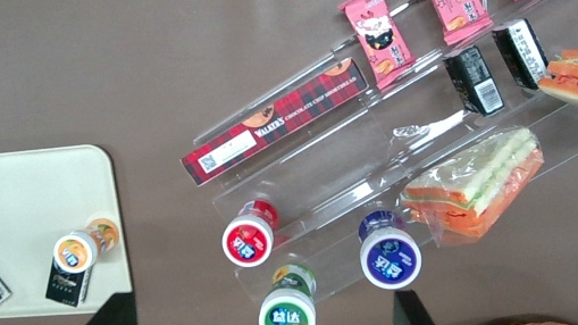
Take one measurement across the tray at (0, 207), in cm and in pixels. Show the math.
Physical size ≈ 26.8 cm
Edges: (21, 151), (30, 314)
Apparent size = √((30 − 21)² + (314 − 151)²) = 163 px
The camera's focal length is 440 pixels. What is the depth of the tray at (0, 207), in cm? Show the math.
Distance from the camera = focal length × physical size / apparent size = 440 × 26.8 / 163 = 72.3 cm
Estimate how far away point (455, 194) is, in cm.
36.3
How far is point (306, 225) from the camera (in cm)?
63.6
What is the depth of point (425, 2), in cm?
58.3
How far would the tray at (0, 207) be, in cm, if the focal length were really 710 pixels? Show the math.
Distance from the camera = focal length × physical size / apparent size = 710 × 26.8 / 163 = 116.7 cm
